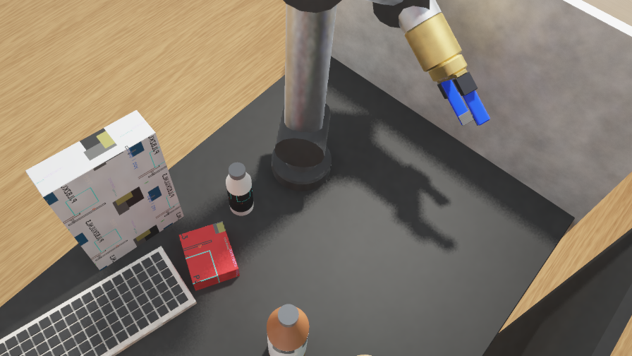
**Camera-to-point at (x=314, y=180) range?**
106.5 cm

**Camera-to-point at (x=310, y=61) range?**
80.3 cm

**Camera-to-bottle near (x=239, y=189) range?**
97.1 cm

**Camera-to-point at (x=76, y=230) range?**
84.7 cm

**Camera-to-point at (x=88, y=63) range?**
242.2 cm

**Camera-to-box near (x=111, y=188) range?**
83.3 cm

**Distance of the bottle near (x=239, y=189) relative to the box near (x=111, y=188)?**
22.7 cm

